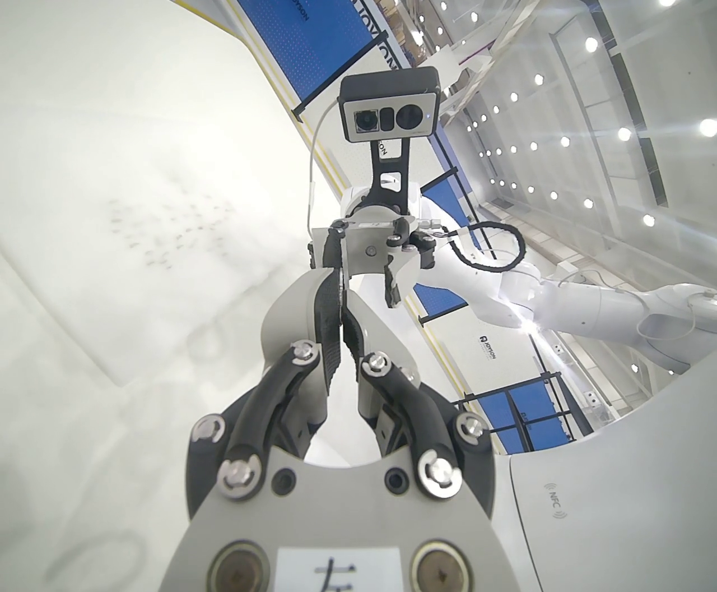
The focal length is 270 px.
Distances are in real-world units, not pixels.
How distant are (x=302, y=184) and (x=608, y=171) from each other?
575.9 cm

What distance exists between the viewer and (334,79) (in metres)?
2.834

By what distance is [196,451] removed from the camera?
0.218ft

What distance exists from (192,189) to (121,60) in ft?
0.505

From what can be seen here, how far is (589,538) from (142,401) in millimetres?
406

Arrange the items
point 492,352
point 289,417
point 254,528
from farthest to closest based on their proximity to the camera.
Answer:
point 492,352
point 289,417
point 254,528

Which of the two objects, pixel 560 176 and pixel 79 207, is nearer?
pixel 79 207

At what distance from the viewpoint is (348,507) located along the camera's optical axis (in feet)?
0.181

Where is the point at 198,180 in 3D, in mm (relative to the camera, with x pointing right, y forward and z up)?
(-164, 289, 128)

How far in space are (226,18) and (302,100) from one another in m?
1.038

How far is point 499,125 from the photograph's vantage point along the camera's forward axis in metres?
5.401

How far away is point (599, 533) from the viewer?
0.223 m

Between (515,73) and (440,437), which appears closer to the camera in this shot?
(440,437)

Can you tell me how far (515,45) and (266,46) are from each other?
4.068 metres

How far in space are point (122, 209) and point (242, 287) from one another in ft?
0.401

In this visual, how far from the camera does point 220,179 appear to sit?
1.057 feet

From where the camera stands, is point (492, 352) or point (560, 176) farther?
point (560, 176)

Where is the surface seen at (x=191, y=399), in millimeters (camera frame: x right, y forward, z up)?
(-119, 199, -78)

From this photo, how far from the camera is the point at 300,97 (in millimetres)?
2985

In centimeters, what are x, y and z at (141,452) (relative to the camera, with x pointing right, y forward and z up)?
(-12.9, 16.0, -9.8)

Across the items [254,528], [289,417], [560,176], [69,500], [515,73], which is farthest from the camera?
[560,176]

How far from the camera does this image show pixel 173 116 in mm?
290

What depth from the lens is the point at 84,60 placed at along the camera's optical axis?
212 mm
